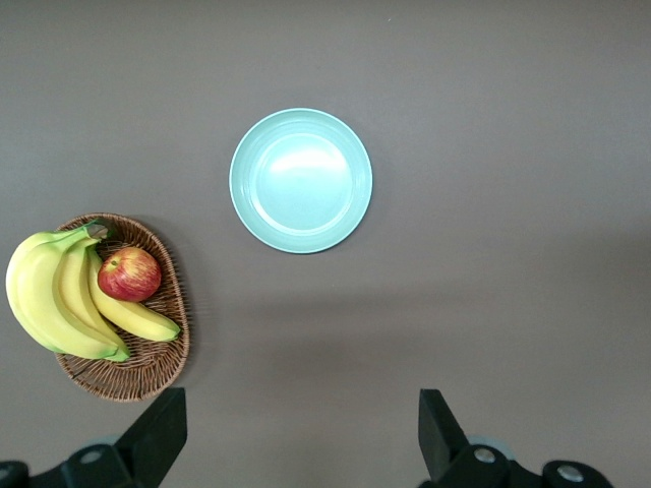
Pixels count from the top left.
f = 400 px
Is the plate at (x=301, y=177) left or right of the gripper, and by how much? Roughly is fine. Left by 3 centimetres.
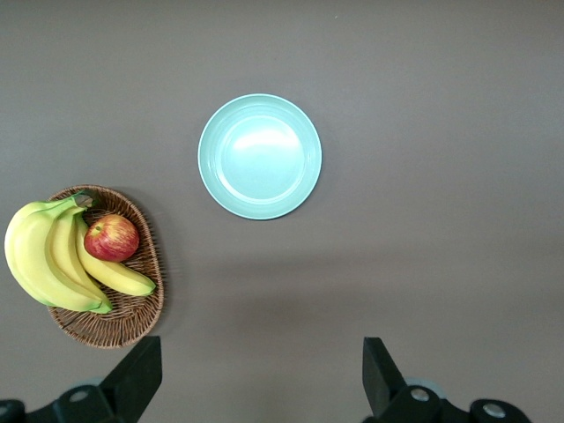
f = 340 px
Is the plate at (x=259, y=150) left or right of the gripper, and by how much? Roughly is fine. Left by 3 centimetres.
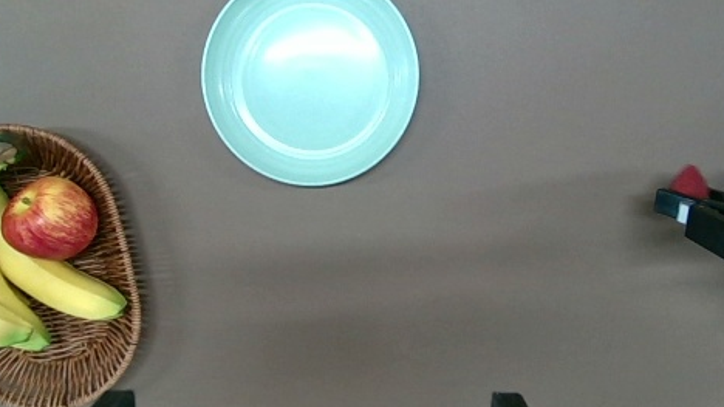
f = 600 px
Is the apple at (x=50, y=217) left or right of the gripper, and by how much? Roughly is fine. Left by 25 centimetres.
